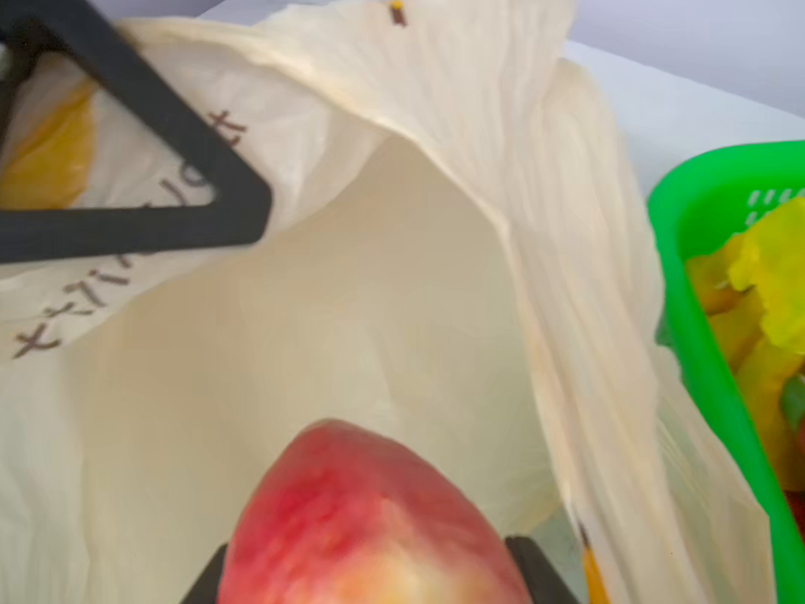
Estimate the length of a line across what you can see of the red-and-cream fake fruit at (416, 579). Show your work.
True span ≈ 4.0 cm
Opposite edges: (222, 579), (521, 579)
Apparent span = 521 − 222 = 299 px
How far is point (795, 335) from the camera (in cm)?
16.7
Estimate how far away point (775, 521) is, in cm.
15.1
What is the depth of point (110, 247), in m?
0.109
